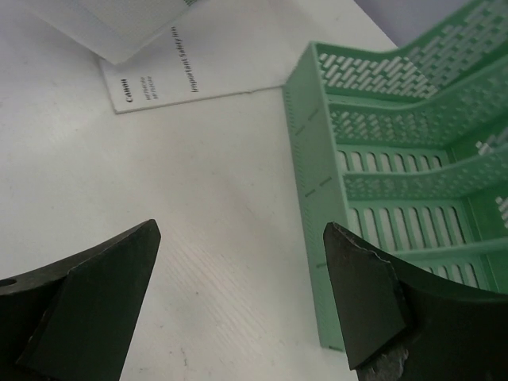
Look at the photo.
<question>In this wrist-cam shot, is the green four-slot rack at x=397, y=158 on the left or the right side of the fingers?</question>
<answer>right</answer>
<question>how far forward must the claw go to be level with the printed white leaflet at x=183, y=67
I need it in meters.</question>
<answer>0.280</answer>
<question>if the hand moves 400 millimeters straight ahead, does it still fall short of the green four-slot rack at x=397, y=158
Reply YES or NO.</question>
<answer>NO</answer>
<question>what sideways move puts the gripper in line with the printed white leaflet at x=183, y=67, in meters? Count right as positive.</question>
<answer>-0.084</answer>
